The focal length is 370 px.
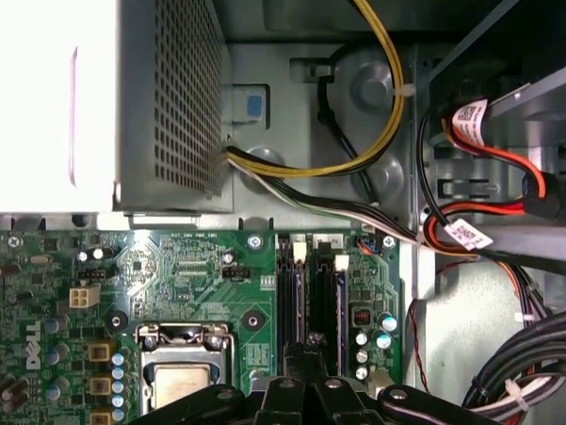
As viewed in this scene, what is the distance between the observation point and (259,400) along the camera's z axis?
109 mm

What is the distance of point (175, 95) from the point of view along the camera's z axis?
0.10m

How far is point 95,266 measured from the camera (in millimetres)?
204

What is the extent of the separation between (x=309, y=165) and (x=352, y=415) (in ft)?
0.49

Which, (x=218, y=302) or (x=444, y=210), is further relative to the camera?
(x=218, y=302)

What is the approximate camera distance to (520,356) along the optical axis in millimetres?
153

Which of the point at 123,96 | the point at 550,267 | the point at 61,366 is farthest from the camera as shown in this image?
the point at 61,366

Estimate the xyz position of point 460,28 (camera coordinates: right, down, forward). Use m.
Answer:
(0.093, -0.097, 0.194)

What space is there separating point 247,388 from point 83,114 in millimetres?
181

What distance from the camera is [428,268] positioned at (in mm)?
211

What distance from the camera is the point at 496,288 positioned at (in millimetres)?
223

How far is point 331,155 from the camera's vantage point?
0.22m

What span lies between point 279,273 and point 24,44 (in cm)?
15.8

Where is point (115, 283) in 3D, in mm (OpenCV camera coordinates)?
(-93, 39, 205)

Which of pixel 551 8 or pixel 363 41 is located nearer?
pixel 551 8

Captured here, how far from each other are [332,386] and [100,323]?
5.86 inches

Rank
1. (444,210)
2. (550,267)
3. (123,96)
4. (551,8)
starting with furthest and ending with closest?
(444,210), (550,267), (551,8), (123,96)

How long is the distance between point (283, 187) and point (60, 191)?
137 mm

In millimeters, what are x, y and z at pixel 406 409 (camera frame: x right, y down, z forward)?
(33, 52, 98)

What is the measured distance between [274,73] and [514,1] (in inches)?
4.84

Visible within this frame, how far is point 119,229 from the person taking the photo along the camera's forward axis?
208 millimetres

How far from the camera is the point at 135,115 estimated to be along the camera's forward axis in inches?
2.81

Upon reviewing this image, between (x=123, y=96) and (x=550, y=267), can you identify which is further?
(x=550, y=267)
